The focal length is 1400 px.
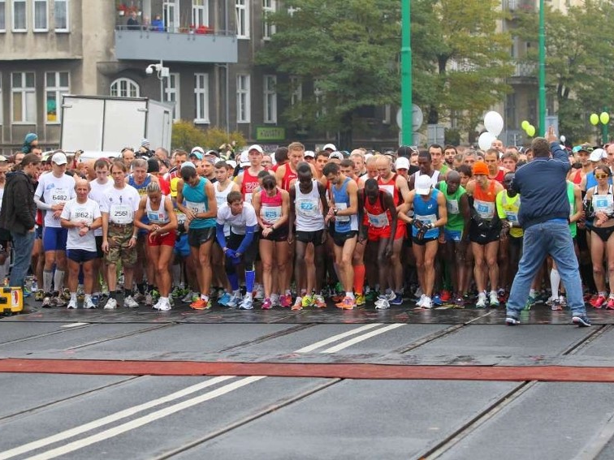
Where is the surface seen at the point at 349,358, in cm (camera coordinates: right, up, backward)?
(38, -116, -1264)

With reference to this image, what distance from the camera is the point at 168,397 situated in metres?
10.8

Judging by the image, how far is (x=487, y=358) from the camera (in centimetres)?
1243

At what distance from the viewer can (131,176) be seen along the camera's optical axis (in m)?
18.5

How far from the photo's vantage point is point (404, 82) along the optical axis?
2744 cm

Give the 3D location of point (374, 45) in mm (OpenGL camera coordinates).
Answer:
(2966, 8198, -62118)

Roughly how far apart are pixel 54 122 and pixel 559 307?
44.7m

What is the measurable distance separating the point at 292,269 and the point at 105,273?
7.90 ft

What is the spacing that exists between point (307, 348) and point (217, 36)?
48410 mm

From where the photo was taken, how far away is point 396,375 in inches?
457

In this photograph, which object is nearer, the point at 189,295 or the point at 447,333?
the point at 447,333

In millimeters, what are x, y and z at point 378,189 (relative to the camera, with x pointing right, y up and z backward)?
(857, 490, -16929)

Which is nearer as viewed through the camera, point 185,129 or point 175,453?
point 175,453

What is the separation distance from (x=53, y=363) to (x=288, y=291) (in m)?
5.06

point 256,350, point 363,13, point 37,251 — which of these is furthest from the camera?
point 363,13

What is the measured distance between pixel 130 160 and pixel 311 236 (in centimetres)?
433

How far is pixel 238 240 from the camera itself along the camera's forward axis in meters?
17.5

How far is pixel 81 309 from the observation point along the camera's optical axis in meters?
17.8

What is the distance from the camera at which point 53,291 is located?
1827 centimetres

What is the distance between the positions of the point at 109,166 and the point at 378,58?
43.8m

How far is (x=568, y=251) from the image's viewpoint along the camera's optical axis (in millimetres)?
14677

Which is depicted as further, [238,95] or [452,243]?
[238,95]

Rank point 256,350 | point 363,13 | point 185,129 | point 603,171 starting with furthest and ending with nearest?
point 363,13 > point 185,129 > point 603,171 > point 256,350
